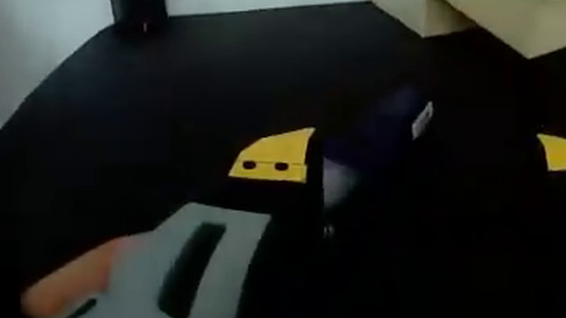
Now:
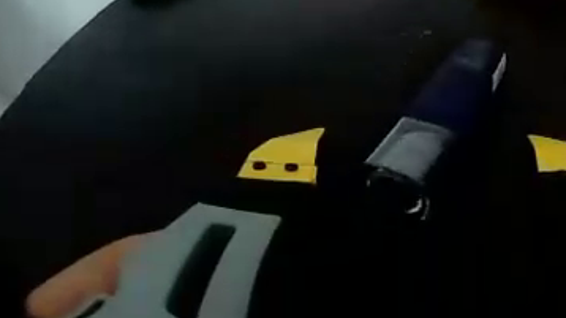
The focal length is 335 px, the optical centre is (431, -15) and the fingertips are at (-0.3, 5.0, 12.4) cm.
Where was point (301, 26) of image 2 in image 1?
[265, 66]
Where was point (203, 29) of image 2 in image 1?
[180, 62]
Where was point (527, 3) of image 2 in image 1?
[483, 44]
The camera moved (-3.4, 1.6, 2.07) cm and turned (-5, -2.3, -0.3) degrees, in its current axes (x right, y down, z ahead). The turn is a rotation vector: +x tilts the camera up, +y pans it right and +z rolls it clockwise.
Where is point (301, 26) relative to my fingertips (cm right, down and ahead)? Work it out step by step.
Match in image 1: (265, 66)
Lens distortion: too large to triangulate
Depth: about 27.8 cm
Right of the camera: about -11.5 cm
Down from the camera: about 3.5 cm
Offset = (right, down, depth) - fingertips = (-11.5, 3.5, 27.8) - (-0.3, 5.0, 12.4) = (-11.2, -1.5, 15.4) cm
Would the fingertips close on that exact spot? no
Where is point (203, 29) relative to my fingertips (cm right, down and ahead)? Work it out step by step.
Match in image 1: (180, 62)
Lens distortion: too large to triangulate
Depth: about 25.5 cm
Right of the camera: about -21.1 cm
Down from the camera: about 4.0 cm
Offset = (right, down, depth) - fingertips = (-21.1, 4.0, 25.5) - (-0.3, 5.0, 12.4) = (-20.8, -1.0, 13.1) cm
Would the fingertips close on that exact spot? no
